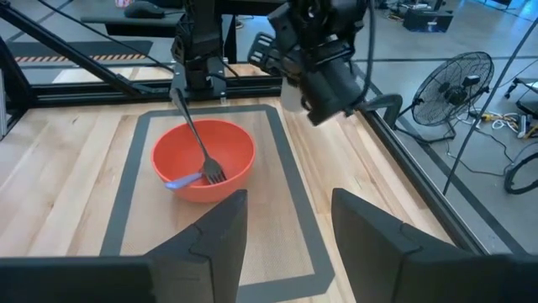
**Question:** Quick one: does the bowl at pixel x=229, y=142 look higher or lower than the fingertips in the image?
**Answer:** higher

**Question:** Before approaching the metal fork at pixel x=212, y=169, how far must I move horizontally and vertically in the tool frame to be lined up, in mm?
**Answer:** 97 mm to the left; 117 mm down

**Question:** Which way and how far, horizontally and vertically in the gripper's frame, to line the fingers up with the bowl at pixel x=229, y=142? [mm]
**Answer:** 76 mm to the left; 91 mm down

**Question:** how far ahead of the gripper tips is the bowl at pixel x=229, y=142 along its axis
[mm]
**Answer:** 345 mm

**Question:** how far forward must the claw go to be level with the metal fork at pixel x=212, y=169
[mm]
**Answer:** 291 mm

